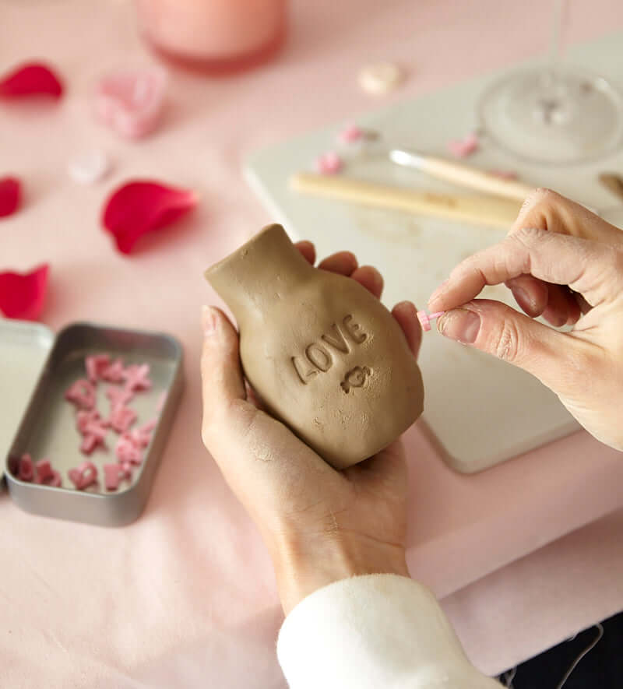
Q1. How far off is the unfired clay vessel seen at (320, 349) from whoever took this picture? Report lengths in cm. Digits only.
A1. 57.3

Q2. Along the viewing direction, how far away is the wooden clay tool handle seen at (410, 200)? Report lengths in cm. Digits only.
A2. 72.6

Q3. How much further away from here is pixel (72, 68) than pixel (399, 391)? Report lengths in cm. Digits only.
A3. 29.2

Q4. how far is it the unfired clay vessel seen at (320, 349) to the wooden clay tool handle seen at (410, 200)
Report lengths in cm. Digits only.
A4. 18.2

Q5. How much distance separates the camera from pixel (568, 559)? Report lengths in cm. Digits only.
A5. 64.4

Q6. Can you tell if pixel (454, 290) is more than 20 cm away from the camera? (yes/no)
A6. Yes.

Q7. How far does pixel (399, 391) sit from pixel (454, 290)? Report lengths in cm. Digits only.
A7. 5.1

